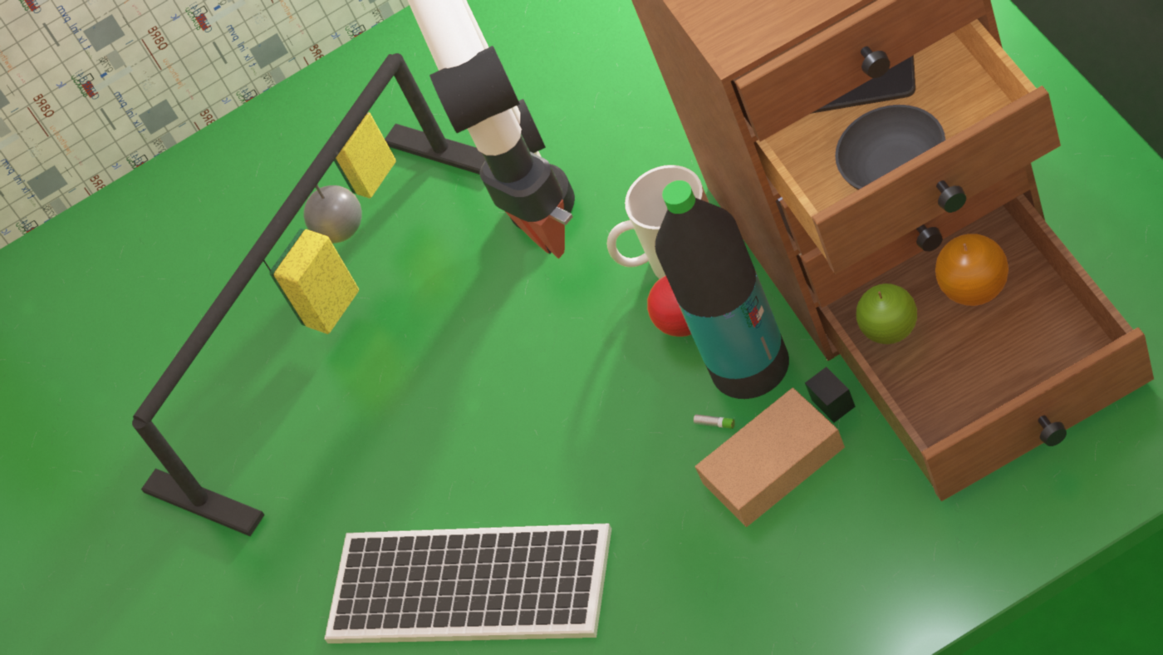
### How long would a straight line from the keyboard at x=470, y=584 to the bowl at x=885, y=142 be? Tell me briefly.
About 2.1 ft, straight-line.

### How long would a straight line from the spot at pixel x=555, y=194 to the spot at pixel x=1056, y=416 be? Tell me briefly.
About 1.8 ft, straight-line.

### How long would a straight line from the block at x=830, y=395 to the ball at x=333, y=213 be? Tell me briefly.
About 2.0 ft, straight-line.

